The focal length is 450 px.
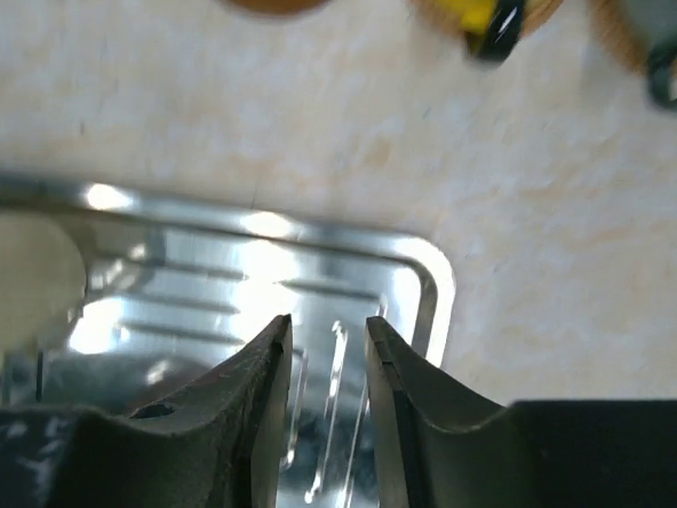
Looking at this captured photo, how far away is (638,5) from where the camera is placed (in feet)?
0.751

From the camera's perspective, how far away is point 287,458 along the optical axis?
0.306 meters

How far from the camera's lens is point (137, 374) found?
0.296 m

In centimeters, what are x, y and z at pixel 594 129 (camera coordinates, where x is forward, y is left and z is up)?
(27.7, -15.9, 7.7)

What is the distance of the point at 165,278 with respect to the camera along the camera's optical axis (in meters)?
0.286

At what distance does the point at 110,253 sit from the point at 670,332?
37.3 cm

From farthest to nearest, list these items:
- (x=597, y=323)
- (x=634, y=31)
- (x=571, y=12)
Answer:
(x=597, y=323)
(x=571, y=12)
(x=634, y=31)

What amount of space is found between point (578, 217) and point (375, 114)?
0.476 ft

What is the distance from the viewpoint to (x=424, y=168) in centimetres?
27.9

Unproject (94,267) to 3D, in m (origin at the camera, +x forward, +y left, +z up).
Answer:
(0.285, 0.156, -0.008)

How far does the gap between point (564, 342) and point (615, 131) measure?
0.139 meters

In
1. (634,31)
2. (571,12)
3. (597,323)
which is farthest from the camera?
(597,323)

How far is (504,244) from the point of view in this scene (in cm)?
28.7

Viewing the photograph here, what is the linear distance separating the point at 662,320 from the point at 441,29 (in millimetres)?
239

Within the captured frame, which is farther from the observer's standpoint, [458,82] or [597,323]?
[597,323]

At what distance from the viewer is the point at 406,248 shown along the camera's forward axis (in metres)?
0.279

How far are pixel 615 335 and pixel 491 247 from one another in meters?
0.108

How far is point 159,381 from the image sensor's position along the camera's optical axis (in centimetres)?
29.7

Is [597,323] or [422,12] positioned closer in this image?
[422,12]

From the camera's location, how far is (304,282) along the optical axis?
0.944ft

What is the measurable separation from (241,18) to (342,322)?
0.636 ft

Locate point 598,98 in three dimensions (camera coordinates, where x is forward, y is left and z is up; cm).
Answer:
(27.4, -16.0, 9.5)

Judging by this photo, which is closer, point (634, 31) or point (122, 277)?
point (634, 31)
